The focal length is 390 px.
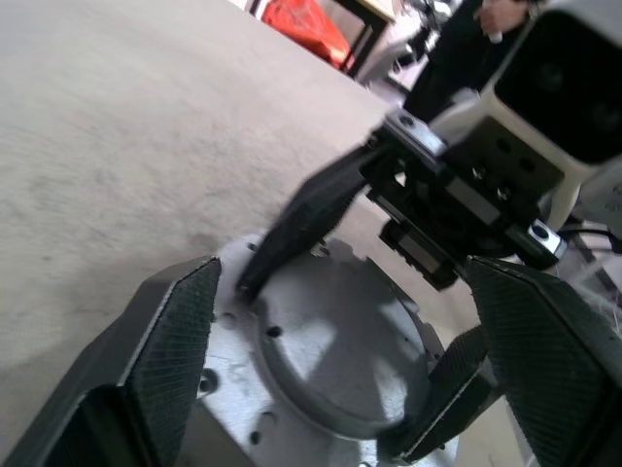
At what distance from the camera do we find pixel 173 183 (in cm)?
17.3

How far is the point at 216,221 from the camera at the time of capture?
0.170m

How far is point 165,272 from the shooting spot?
0.089 meters

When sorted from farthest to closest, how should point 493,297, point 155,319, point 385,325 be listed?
point 385,325 → point 493,297 → point 155,319

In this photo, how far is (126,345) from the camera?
6.1cm

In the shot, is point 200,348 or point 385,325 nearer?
point 200,348

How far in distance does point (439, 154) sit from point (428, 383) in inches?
2.84

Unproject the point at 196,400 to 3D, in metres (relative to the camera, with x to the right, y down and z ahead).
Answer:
(-0.026, 0.037, 0.086)

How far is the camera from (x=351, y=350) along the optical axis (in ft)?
0.372

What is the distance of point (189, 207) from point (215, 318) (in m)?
0.074

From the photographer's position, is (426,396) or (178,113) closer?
(426,396)

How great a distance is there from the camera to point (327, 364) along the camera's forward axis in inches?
4.18

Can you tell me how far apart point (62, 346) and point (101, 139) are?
4.25 inches

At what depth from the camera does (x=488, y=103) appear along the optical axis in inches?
4.52

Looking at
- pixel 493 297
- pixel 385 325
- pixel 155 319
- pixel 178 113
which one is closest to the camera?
pixel 155 319

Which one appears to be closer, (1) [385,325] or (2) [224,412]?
(2) [224,412]

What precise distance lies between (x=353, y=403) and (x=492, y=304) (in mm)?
44

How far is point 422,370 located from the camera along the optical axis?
120 millimetres

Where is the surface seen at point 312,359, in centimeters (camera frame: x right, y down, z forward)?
(0.0, 3.4, 10.5)

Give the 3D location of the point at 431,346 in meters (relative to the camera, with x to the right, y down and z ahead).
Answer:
(0.041, 0.039, 0.134)

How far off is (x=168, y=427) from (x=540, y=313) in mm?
70

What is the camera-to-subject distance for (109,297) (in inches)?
4.32

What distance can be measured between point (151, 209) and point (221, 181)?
1.93 inches
